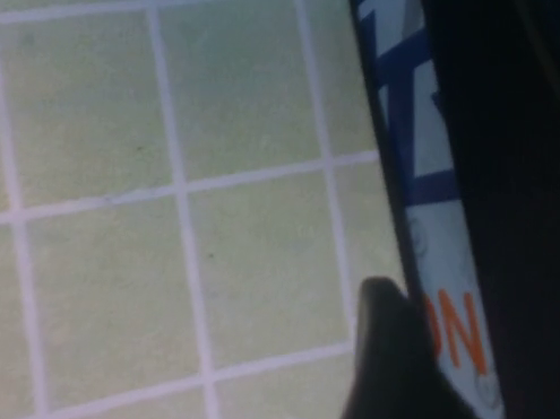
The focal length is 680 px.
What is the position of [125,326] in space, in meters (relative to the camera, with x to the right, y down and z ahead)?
(-0.039, 0.029, 0.170)

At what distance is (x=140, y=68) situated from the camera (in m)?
0.176

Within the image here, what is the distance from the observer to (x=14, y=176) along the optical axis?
166mm

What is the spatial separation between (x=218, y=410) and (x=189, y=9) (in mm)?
104

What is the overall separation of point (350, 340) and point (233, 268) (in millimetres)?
37

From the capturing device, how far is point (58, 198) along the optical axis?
6.61 inches

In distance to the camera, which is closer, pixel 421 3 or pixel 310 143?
pixel 421 3

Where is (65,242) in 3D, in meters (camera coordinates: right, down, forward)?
(-0.053, 0.008, 0.167)

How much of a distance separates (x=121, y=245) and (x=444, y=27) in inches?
3.62

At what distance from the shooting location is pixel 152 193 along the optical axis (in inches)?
6.85

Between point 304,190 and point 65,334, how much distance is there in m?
0.072

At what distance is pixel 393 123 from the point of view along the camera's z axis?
0.185 meters

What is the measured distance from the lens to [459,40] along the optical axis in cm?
14.9

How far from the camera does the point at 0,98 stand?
16.6 centimetres

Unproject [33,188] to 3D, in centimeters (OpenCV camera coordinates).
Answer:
(-6.0, -0.5, 16.7)

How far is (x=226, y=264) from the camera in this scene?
0.178 metres

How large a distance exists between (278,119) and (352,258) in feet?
0.140

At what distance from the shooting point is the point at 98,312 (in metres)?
0.168

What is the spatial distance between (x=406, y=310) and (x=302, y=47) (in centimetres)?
10.4
